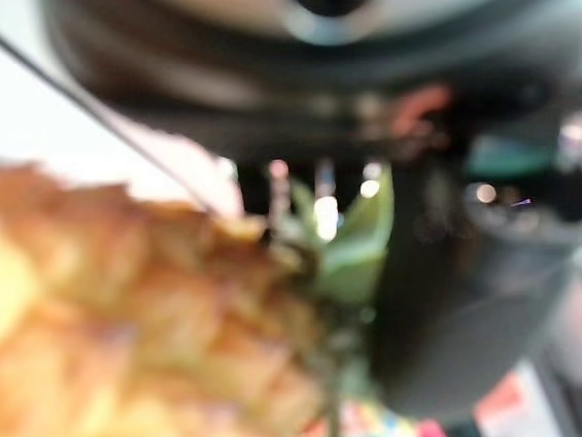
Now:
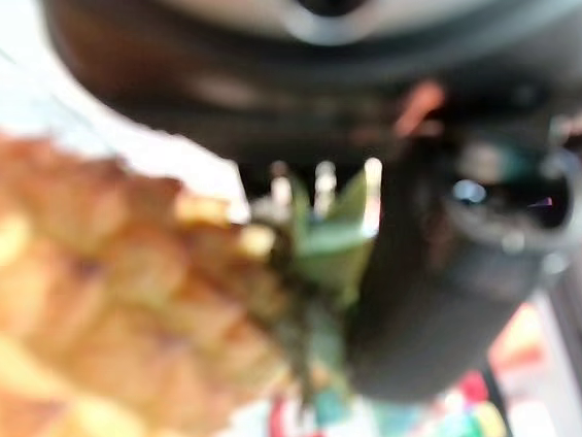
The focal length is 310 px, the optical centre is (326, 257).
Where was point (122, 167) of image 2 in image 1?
moved
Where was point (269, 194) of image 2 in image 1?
moved
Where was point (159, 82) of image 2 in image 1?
on the gripper
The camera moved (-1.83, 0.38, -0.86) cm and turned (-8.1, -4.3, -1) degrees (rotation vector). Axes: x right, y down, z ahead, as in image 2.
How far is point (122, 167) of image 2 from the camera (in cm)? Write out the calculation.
Same point in image 1: it moved, so can't triangulate
Estimated depth ≈ 9.8 cm
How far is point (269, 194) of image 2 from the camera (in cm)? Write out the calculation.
Same point in image 1: it moved, so can't triangulate
Estimated depth ≈ 10.8 cm
